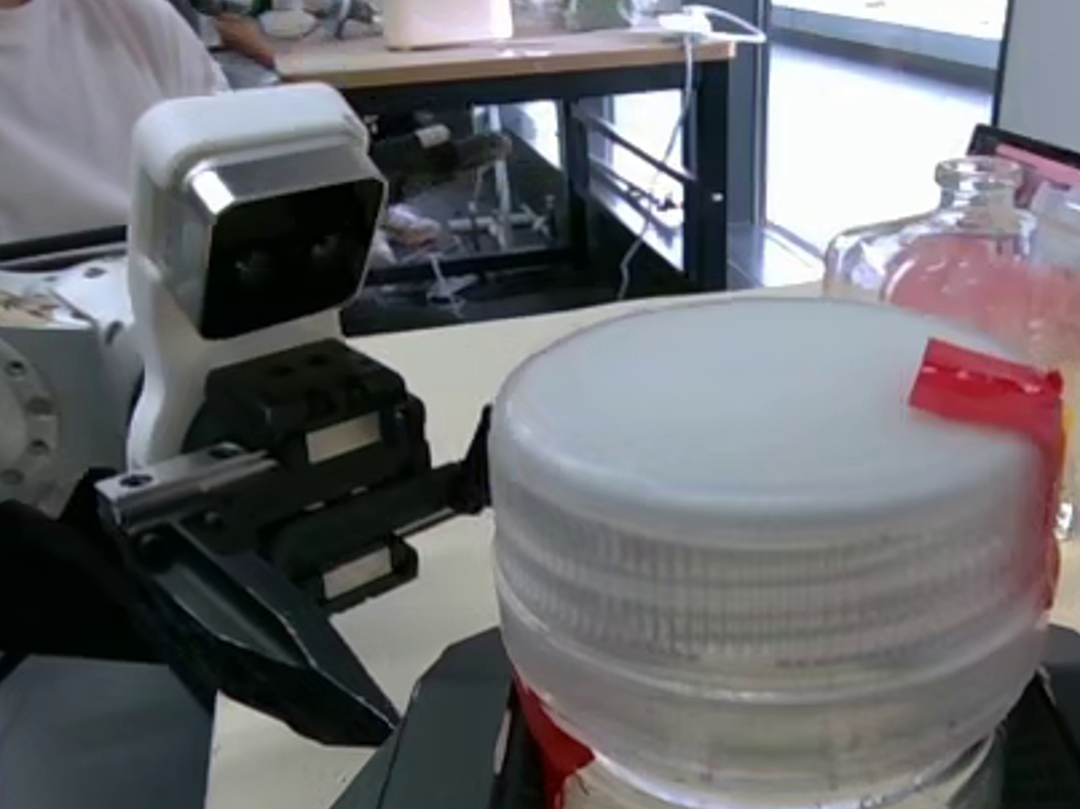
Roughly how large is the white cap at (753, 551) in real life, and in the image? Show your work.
Actual size: about 3.5 cm
Opposite edges: (496, 558), (1043, 544)
Size in pixels = sqrt((1043 - 496)^2 + (558 - 544)^2) = 547 px
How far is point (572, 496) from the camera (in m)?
0.061
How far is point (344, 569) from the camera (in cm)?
24.4
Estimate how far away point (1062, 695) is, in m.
0.071
